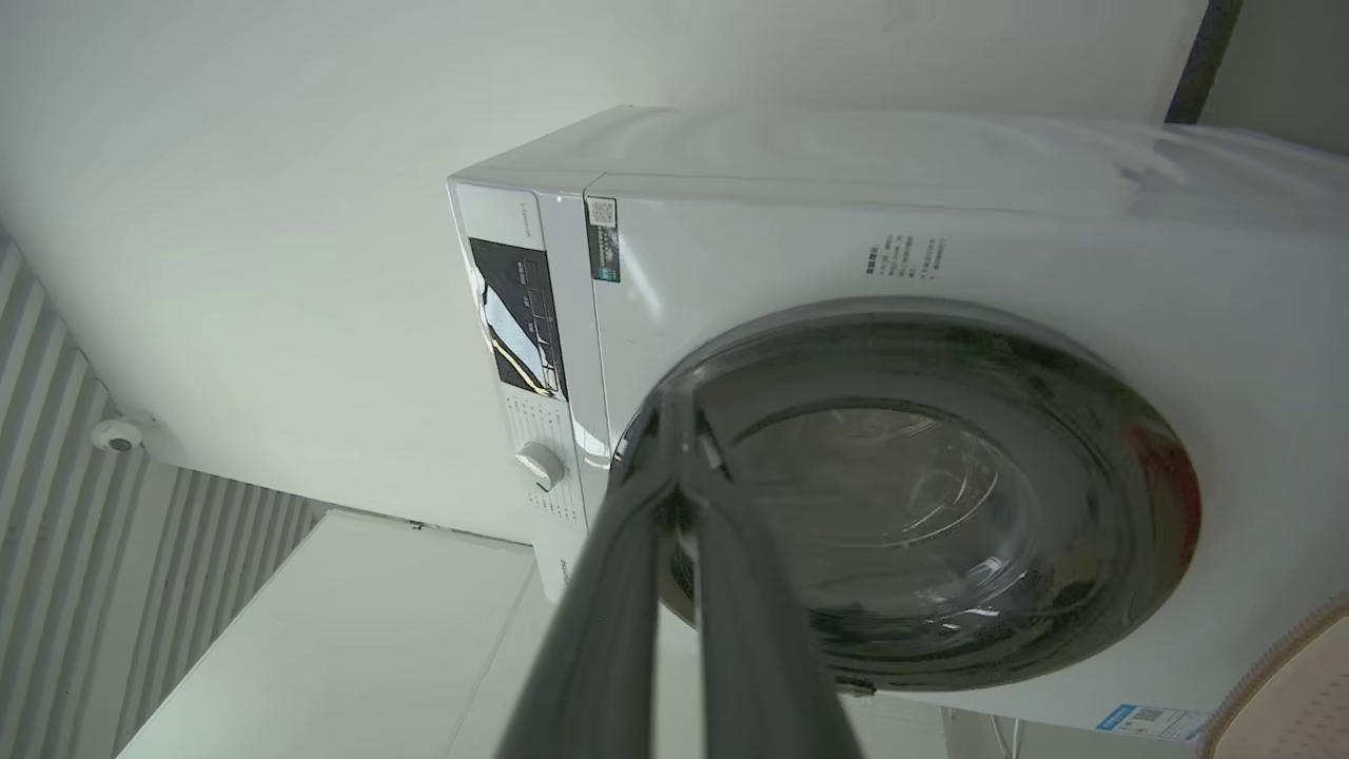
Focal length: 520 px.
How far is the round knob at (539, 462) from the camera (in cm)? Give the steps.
Actual span ~ 5.4 cm
Edge pixels: (522, 445), (559, 482)
Apparent span = sqrt((559 - 522)**2 + (482 - 445)**2) = 52 px
Depth = focal length * actual span / apparent span = 520 * 5.4 / 52 = 54.0 cm
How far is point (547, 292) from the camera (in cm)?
42.9
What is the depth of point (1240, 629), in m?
0.469
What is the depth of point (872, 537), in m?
0.551
